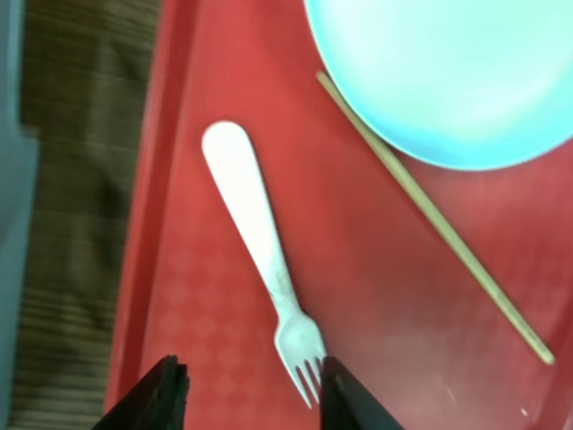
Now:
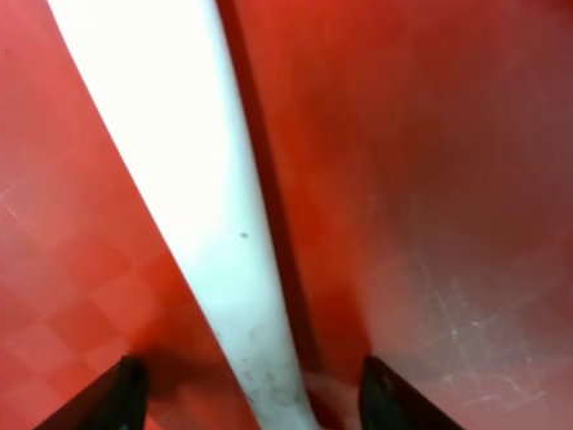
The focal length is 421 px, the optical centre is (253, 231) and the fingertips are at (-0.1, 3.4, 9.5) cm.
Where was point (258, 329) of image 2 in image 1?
[274, 260]
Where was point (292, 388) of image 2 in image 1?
[288, 286]
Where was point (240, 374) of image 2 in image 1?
[266, 280]
